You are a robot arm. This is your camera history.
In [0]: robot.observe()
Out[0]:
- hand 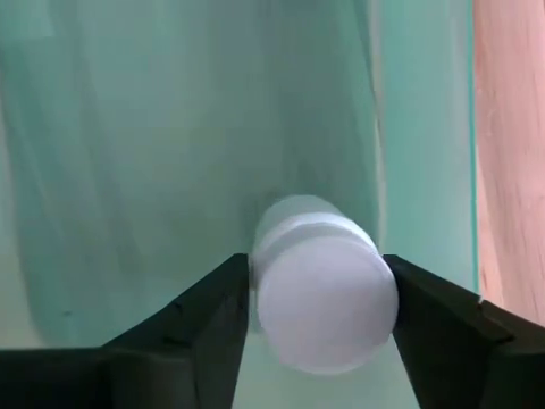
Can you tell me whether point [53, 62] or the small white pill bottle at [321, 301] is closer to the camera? The small white pill bottle at [321, 301]
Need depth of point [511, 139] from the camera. About 17.0cm
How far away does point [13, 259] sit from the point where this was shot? About 16.2cm
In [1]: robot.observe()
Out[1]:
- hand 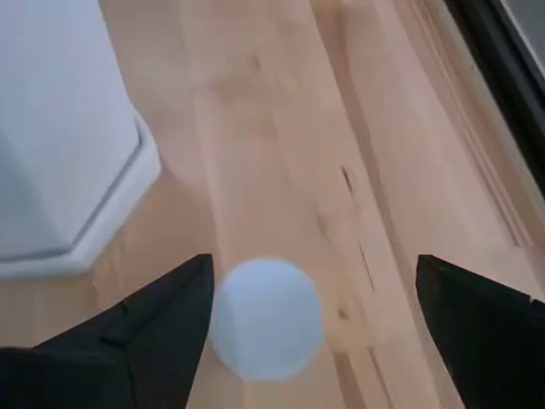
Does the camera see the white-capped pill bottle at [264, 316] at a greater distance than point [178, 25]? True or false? False
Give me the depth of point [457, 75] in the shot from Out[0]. About 16.8cm
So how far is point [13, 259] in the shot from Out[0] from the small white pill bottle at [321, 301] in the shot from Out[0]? About 14.5cm
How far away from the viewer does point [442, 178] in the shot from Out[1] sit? About 19.7cm
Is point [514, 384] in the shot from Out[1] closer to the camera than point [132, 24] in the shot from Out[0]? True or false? True
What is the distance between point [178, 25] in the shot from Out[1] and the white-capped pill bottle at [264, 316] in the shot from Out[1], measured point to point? About 20.3cm
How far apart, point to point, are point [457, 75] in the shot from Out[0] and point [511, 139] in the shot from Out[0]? About 4.0cm
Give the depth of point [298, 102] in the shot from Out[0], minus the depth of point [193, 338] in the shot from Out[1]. 7.7cm
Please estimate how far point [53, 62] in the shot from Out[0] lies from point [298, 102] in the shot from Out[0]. About 10.7cm
